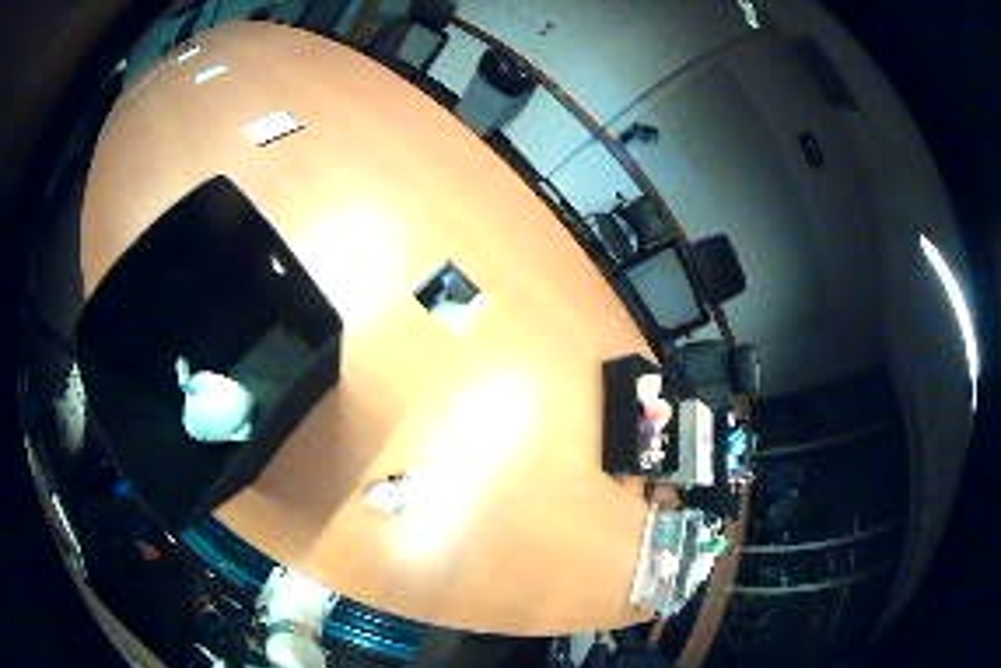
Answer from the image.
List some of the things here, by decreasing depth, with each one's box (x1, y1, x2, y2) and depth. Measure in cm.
1. black office chair: [588, 196, 676, 266], 217.0 cm
2. black monitor: [623, 248, 707, 332], 121.9 cm
3. black office chair: [686, 234, 746, 304], 81.2 cm
4. small dark square object: [416, 262, 480, 311], 65.5 cm
5. small white object: [364, 476, 410, 514], 41.7 cm

